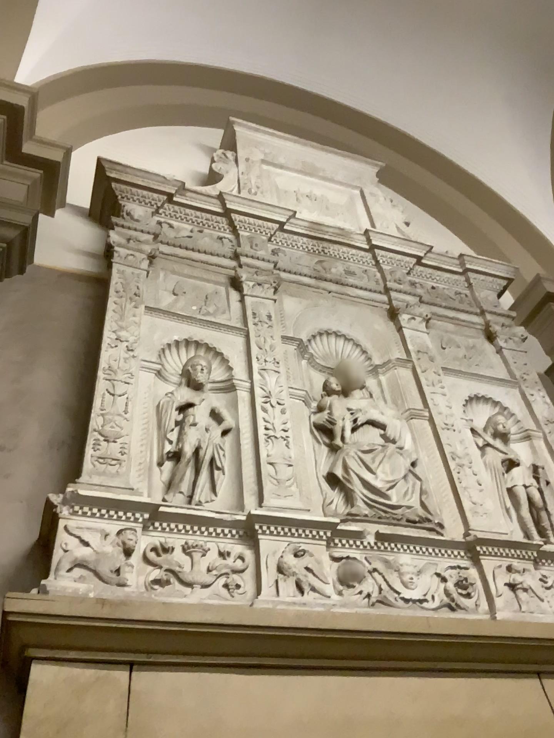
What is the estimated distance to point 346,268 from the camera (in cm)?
317

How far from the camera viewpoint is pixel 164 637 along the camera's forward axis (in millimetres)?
1495

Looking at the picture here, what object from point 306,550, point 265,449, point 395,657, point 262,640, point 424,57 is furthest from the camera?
point 424,57

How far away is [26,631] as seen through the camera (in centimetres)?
141

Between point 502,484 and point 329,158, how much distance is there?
90.5 inches

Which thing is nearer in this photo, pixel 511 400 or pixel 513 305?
pixel 511 400

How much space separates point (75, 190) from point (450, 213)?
104 inches

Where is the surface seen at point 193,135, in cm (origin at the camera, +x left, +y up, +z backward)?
(55, 150, -400)

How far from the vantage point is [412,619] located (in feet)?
5.64

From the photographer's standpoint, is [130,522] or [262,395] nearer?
[130,522]

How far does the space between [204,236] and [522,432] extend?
1696 mm

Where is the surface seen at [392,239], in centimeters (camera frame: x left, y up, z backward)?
(-62, 70, -338)

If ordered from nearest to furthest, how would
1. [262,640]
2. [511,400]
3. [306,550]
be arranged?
1. [262,640]
2. [306,550]
3. [511,400]

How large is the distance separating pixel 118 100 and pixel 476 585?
317 centimetres

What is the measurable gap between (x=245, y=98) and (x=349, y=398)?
2.58m

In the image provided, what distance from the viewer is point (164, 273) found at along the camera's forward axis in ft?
8.78

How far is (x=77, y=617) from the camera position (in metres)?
1.44

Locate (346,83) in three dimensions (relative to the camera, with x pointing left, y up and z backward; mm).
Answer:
(-473, 1971, -4305)

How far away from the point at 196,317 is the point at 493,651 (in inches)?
63.4

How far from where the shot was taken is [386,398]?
2.63m

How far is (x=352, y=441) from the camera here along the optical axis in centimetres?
233

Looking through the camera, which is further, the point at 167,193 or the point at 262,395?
the point at 167,193

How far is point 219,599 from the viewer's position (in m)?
1.67
